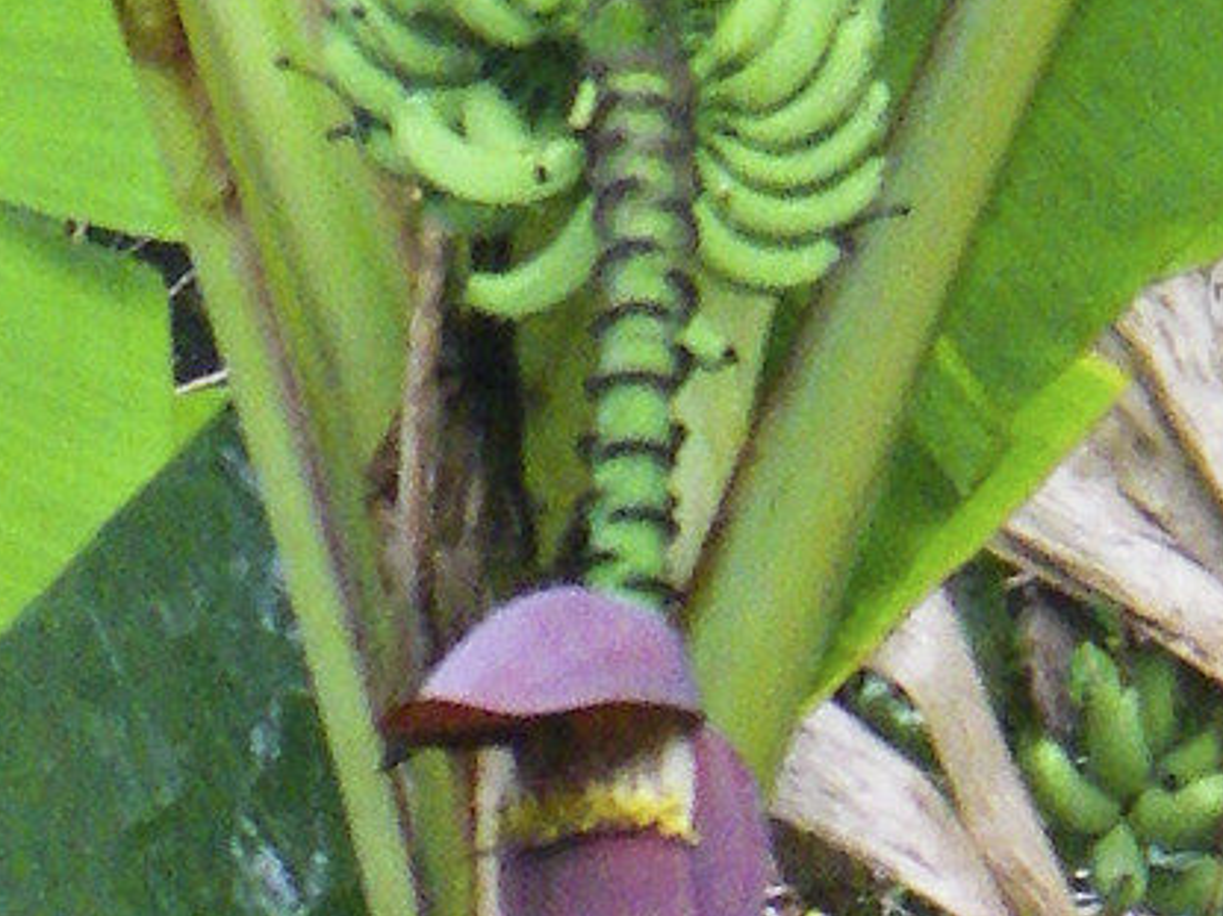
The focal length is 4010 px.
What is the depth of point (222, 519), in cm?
259.8
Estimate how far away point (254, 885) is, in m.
2.513
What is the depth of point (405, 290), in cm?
208.6
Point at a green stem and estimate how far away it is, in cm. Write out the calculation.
Location: (638, 313)
Endpoints: (632, 590), (643, 48)
Size in pixels = √((643 - 632)² + (590 - 48)²) = 542 px
Real size ≈ 23.8 cm
Depth = focal length · real size / size in pixels = 4010 · 23.8 / 542 = 176.1 cm
